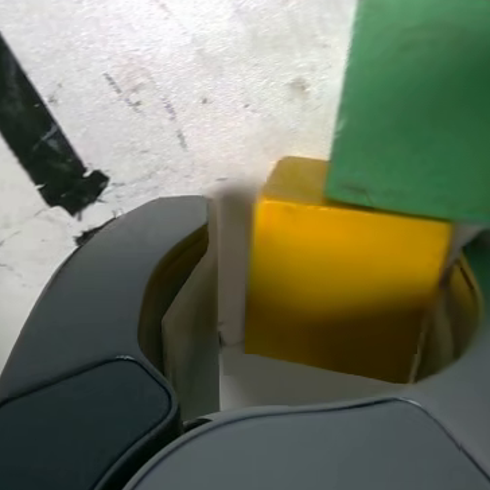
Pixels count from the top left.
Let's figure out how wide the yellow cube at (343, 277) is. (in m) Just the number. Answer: 0.037
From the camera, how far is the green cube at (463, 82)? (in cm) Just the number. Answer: 8.8
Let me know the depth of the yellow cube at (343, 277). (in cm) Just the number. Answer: 10.5
